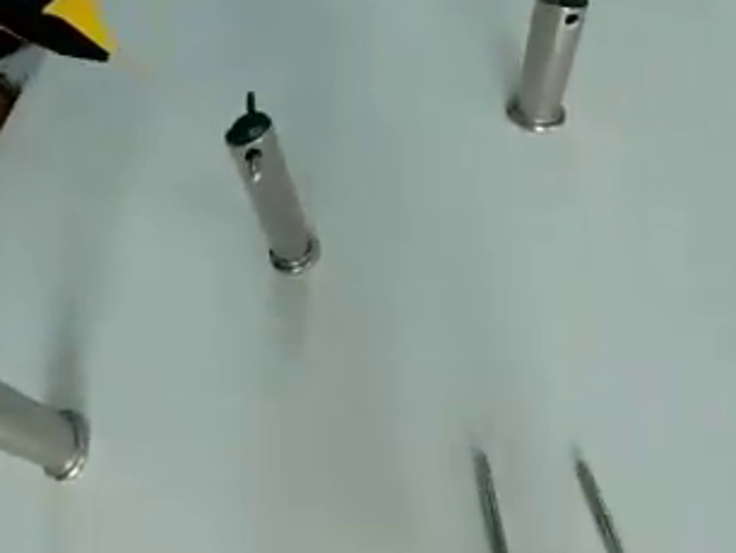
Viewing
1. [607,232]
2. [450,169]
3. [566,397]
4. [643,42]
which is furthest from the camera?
[643,42]

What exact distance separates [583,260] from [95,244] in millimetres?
201

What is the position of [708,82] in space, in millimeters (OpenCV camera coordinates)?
(181, -121, 228)

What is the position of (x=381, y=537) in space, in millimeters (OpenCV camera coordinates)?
(2, 73, 131)

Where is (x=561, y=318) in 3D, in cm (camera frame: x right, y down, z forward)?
(6.4, 1.3, 16.0)

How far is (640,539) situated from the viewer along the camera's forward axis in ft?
0.390

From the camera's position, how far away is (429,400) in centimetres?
15.1

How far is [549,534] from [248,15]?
322 mm

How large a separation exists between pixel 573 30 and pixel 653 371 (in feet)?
0.424

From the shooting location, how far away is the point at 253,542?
0.134 m

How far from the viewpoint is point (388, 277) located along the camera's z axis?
0.175 metres

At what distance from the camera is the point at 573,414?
0.468 feet

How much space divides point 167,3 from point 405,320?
33.0cm

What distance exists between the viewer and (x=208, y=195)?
20.8cm

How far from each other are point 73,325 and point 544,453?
0.601 feet

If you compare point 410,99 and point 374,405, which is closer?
point 374,405

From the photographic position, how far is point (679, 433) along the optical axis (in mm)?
134

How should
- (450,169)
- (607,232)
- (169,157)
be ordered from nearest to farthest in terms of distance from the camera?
1. (607,232)
2. (450,169)
3. (169,157)

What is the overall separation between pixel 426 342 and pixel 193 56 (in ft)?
0.752

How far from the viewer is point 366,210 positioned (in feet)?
0.632

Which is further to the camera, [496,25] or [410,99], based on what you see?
[496,25]

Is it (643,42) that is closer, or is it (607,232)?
(607,232)

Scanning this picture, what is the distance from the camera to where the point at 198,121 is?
237 mm
